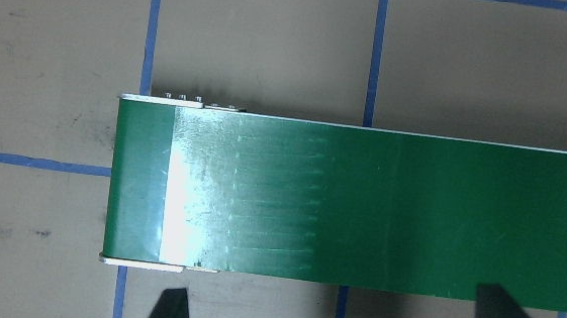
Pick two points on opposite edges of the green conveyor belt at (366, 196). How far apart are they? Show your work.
Real size ≈ 14.6 cm
Endpoints: (356, 285), (375, 130)
Apparent size = √((375 − 356)² + (285 − 130)²) = 156 px
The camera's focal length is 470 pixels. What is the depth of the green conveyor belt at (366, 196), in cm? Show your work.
Distance from the camera = focal length × real size ÷ apparent size = 470 × 14.6 ÷ 156 = 44.0 cm
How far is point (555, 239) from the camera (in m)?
0.435
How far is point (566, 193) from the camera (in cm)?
43.4
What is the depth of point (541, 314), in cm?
51.2
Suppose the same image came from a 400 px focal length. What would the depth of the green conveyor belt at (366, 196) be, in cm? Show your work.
Distance from the camera = focal length × real size ÷ apparent size = 400 × 14.6 ÷ 156 = 37.4 cm
